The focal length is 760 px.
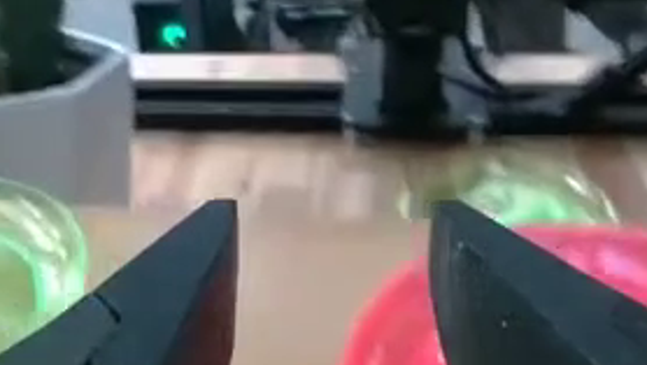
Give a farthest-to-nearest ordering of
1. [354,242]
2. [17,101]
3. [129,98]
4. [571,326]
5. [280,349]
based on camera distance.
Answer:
[129,98] > [17,101] > [354,242] > [280,349] > [571,326]

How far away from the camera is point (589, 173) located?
631mm

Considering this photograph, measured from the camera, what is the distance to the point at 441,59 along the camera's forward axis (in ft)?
2.212

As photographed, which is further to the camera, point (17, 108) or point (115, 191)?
point (115, 191)

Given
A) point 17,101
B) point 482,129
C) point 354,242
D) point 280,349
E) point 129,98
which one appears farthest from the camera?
point 482,129

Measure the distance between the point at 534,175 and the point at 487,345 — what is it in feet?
1.853

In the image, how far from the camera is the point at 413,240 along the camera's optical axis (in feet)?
1.029

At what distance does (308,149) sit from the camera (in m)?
0.679

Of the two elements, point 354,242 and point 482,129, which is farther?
point 482,129

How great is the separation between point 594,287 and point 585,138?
2.088ft

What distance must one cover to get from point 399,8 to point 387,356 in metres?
0.426

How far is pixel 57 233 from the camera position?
0.993 feet

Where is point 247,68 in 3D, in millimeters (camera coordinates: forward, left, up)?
(800, 82, 123)

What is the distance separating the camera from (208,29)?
200.4 centimetres

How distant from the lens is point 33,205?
312 mm

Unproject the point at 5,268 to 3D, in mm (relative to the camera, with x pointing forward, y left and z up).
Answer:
(300, 128, -35)

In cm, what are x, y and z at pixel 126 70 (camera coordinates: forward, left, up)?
(51.5, 13.8, 7.8)

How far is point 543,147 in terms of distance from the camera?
26.25 inches

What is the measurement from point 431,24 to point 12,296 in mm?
452

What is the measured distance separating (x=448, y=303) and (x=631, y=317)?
0.093ft

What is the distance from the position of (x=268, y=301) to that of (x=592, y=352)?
221 millimetres

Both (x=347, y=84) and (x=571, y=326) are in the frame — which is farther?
(x=347, y=84)

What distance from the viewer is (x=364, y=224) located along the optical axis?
0.321m
